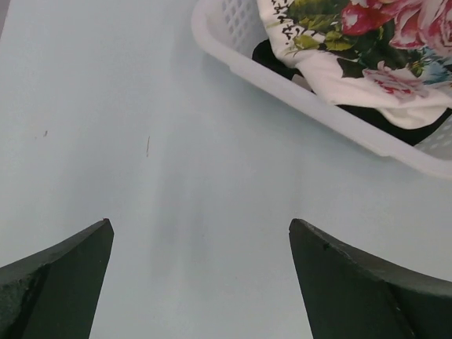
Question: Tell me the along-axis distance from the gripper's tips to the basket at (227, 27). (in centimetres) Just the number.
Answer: 23

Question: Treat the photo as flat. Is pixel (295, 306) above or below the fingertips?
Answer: below

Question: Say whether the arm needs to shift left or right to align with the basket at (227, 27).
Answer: right

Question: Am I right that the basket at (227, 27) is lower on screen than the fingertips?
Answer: no

